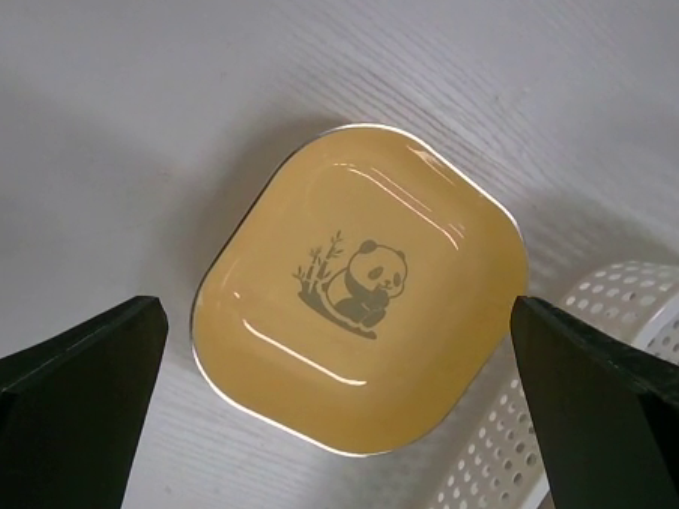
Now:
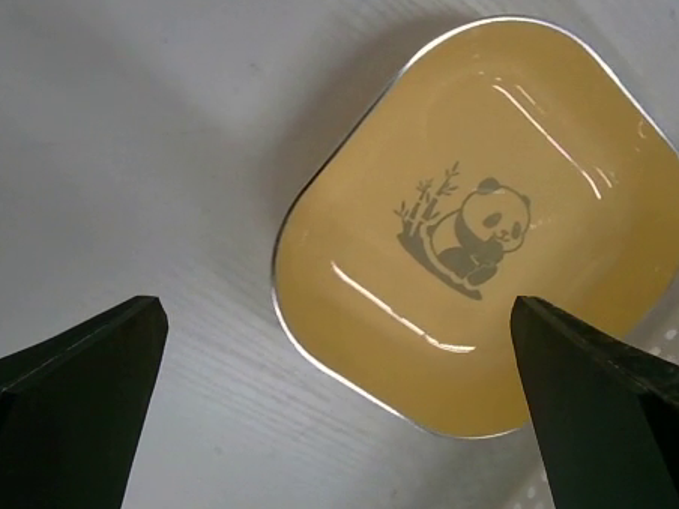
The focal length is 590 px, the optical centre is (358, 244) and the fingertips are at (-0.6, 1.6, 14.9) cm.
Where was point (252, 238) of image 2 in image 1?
[176, 305]
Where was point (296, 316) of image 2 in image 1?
[215, 367]
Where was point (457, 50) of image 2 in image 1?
[320, 151]
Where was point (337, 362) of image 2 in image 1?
[252, 403]
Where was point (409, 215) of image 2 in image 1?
[305, 276]
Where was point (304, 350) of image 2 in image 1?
[225, 396]
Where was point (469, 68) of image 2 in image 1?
[335, 161]
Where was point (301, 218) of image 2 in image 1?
[213, 285]
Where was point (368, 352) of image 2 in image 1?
[281, 391]
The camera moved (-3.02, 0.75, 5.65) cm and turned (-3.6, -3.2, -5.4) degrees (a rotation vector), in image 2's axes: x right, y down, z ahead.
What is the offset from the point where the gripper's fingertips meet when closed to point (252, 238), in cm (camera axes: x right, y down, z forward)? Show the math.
Match in image 1: (176, 305)
Lens distortion: small
With the camera's turn undone = (176, 305) rotated by (3.6, 3.2, 5.4) degrees = (209, 252)
Shift in x = 209 − 252 = -43 px
Pixels from centre = 209 − 358 = -149 px
Depth = (focal length × move right − pixels from centre × move ahead) / shift = (590 × (-3.02) − (-149) × 5.65) / (-43) = (-1781.8 − (-841.85)) / (-43) = -939.95 / (-43) = 21.9 cm
Right of the camera = (x − centre x) × depth / focal length = (252 − 358) × 21.9 / 590 = -3.9 cm
Down from the camera = (y − centre y) × depth / focal length = (238 − 244) × 21.9 / 590 = -0.2 cm
From the fingertips = (right, down, depth) − fingertips = (-3.9, -0.2, 21.9) − (-0.6, 1.6, 14.9) = (-3.3, -1.8, 7.0) cm
Between the fingers? no
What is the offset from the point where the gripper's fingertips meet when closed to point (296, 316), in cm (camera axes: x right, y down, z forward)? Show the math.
Match in image 1: (215, 367)
Lens distortion: small
With the camera's turn undone = (215, 367) rotated by (3.6, 3.2, 5.4) degrees = (242, 315)
Shift in x = 242 − 296 = -54 px
Pixels from centre = 242 − 358 = -116 px
Depth = (focal length × move right − pixels from centre × move ahead) / shift = (590 × (-3.02) − (-116) × 5.65) / (-54) = (-1781.8 − (-655.4)) / (-54) = -1126.4 / (-54) = 20.9 cm
Right of the camera = (x − centre x) × depth / focal length = (296 − 358) × 20.9 / 590 = -2.2 cm
Down from the camera = (y − centre y) × depth / focal length = (316 − 244) × 20.9 / 590 = 2.6 cm
From the fingertips = (right, down, depth) − fingertips = (-2.2, 2.6, 20.9) − (-0.6, 1.6, 14.9) = (-1.6, 1.0, 6.0) cm
Between the fingers? no
